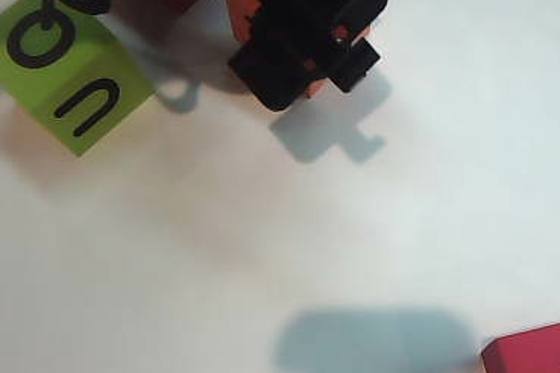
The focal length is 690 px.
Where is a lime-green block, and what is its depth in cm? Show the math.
Location: (62, 64)
Opposite edges: (22, 104), (103, 26)
Apparent size = sqrt((103 - 22)^2 + (104 - 26)^2) = 112 px
Physical size: about 5.0 cm
Distance = focal length * physical size / apparent size = 690 * 5.0 / 112 = 30.8 cm
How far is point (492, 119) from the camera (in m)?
0.351
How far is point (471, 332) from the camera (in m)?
0.320
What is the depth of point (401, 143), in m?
0.348
